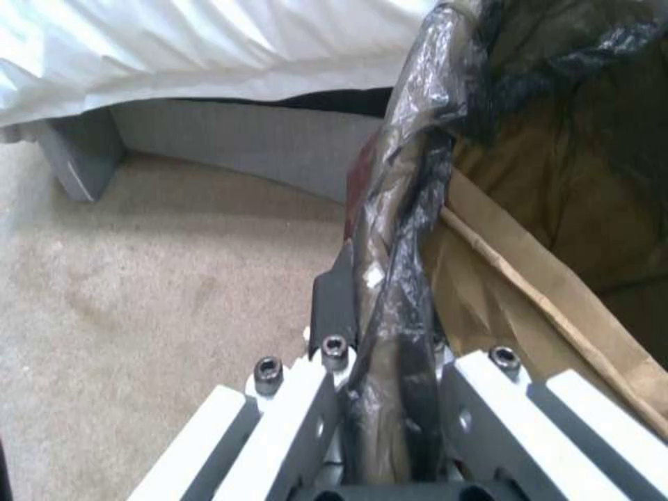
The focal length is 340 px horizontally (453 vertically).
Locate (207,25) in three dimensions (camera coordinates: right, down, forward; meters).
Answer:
(-0.169, -0.226, 0.452)

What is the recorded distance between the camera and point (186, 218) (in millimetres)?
699

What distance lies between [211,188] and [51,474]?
17.98 inches

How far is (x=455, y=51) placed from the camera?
0.419 feet

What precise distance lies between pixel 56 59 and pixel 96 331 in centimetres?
31.9

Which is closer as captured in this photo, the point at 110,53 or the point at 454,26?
the point at 454,26

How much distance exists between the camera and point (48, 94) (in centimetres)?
51.8

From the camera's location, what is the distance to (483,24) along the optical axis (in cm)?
13.3

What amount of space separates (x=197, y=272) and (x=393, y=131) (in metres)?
0.587

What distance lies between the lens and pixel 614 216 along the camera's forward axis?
0.214 m

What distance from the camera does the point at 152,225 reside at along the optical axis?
2.257 ft

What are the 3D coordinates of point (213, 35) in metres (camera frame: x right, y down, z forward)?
(-0.163, -0.219, 0.459)

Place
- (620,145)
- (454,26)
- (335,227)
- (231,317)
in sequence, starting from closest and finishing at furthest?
(454,26), (620,145), (231,317), (335,227)

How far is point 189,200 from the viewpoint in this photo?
727mm

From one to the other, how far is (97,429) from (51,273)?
27.2 centimetres

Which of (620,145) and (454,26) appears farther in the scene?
(620,145)

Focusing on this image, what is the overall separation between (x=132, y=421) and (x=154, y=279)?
199mm

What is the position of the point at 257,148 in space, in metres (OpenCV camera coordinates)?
(-0.161, -0.163, 0.719)

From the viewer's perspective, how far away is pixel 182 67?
1.597 feet

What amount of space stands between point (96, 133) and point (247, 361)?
0.490m

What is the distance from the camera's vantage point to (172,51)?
0.472 metres

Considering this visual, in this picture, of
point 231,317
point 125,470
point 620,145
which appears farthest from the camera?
point 231,317

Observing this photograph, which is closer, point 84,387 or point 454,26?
point 454,26
